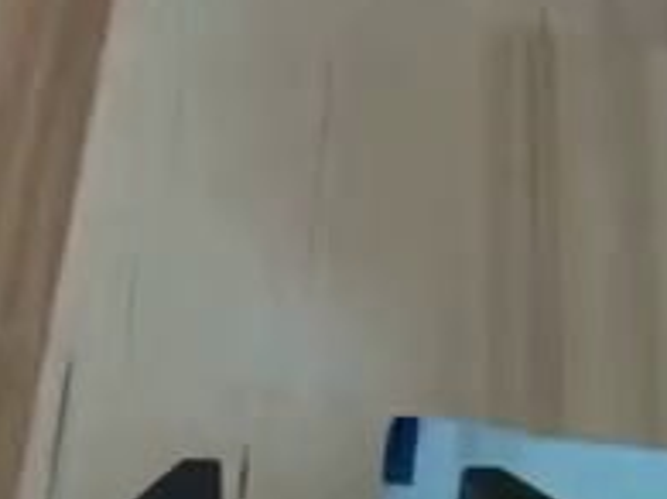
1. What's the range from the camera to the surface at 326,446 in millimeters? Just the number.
120
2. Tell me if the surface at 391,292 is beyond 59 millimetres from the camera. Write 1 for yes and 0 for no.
1
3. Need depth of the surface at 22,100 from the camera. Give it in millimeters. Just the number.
136
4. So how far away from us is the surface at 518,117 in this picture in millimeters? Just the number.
142
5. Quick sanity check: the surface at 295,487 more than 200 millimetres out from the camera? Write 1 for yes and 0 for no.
0
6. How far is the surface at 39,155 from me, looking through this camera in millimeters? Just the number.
133
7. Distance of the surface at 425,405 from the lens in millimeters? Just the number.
124
